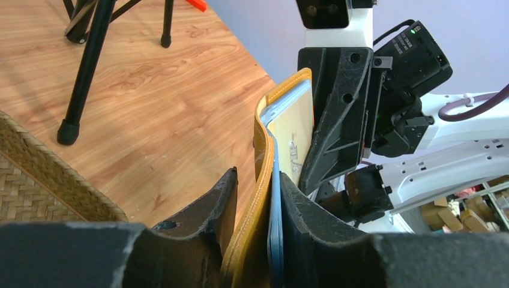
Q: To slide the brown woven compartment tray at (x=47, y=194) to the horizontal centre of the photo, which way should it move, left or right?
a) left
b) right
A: b
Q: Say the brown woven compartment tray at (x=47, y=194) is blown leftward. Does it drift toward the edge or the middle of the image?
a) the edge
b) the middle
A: a
